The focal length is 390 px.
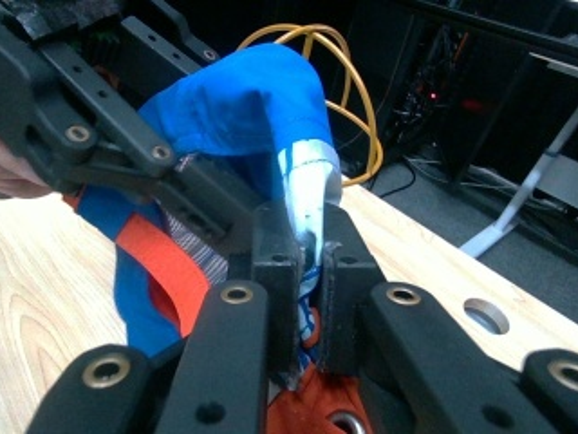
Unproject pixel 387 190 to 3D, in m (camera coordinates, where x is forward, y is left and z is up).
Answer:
(1.853, -0.449, 0.121)

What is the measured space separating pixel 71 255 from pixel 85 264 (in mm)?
21

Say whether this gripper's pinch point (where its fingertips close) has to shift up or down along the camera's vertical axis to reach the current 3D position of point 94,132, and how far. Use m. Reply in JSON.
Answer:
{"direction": "up", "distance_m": 0.030}

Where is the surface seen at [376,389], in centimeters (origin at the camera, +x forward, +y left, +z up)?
(7.2, -1.6, -3.1)

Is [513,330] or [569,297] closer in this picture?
[513,330]

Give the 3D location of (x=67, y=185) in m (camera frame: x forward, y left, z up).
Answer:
(0.115, 0.068, 0.010)

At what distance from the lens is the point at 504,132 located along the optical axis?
1.709 m

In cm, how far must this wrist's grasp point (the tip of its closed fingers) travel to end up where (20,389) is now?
29.4

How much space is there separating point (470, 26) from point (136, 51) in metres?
1.093

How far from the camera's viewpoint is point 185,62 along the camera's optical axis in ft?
0.481

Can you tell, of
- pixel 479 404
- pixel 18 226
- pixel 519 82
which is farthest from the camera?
pixel 519 82

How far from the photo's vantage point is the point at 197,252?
130mm

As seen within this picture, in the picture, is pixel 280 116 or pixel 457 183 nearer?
pixel 280 116

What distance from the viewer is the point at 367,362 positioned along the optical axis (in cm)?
7.6

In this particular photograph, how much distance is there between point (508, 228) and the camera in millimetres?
1733

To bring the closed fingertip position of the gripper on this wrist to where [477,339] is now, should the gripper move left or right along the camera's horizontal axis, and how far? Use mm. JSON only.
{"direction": "right", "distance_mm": 198}

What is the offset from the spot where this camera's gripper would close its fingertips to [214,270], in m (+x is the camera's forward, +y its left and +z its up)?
(0.014, 0.024, -0.011)

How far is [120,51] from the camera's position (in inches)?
5.61

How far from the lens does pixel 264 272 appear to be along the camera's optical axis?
0.076m

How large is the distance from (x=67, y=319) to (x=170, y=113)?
0.301 meters

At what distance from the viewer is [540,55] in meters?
0.948

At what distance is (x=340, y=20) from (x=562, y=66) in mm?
790

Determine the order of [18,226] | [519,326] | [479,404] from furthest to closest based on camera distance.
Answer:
1. [519,326]
2. [18,226]
3. [479,404]

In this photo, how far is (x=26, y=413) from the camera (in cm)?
27.2

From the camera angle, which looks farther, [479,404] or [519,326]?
[519,326]

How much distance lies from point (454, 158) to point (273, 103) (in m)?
1.874

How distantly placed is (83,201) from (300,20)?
4.963 feet
